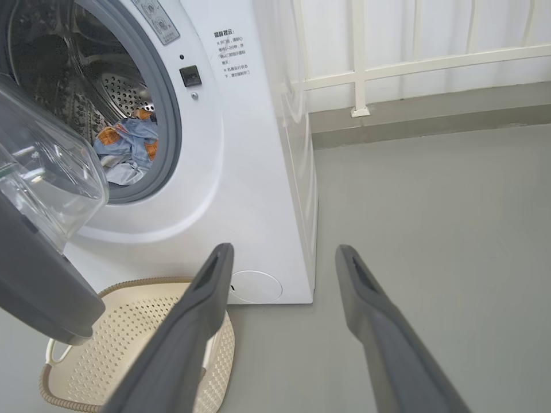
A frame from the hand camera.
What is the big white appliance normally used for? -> Washing clothes
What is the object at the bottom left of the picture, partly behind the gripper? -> It is a cream-coloured basket with small holes in it.
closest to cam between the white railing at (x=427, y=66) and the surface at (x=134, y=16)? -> The surface at (x=134, y=16) is closest.
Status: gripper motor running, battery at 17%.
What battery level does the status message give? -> The status message gives a battery level of 17%.
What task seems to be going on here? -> The robot or gripper seems to be doing laundry, moving clothes into or out of the washing machine.
